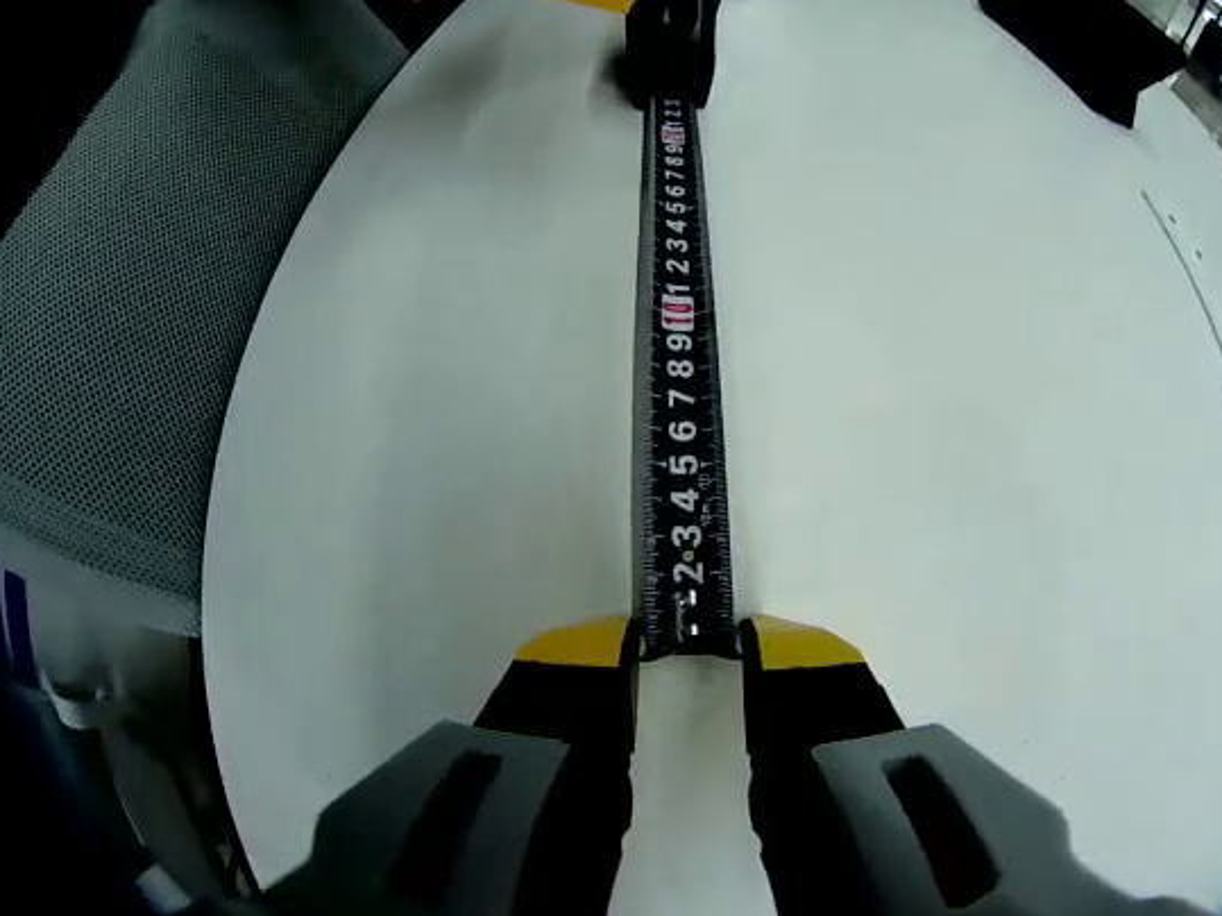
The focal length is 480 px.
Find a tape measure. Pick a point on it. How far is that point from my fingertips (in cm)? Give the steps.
Where the fingertips would meet: pixel (689, 613), depth ≈ 12.5 cm
Tape measure: pixel (685, 586), depth ≈ 11.6 cm
Forward = object depth - fingertip depth = 11.6 - 12.5 = -0.9 cm
Right of the fingertips ≈ -0.1 cm
Down from the fingertips ≈ -1.3 cm
Distance = √(forward² + right² + down²) = √((-0.9)² + (-0.1)² + (-1.3)²) = 1.6 cm
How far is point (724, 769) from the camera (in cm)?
10.7
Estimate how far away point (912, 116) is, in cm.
21.9
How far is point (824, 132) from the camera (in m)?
0.208
